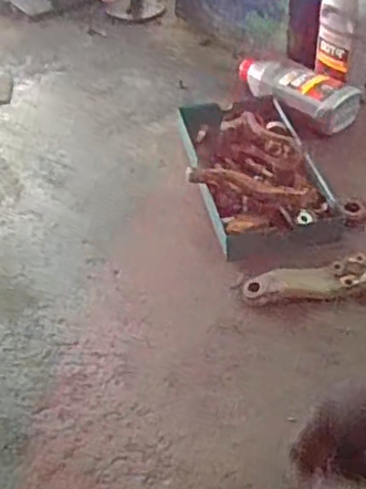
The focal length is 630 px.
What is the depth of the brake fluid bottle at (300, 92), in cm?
116.9
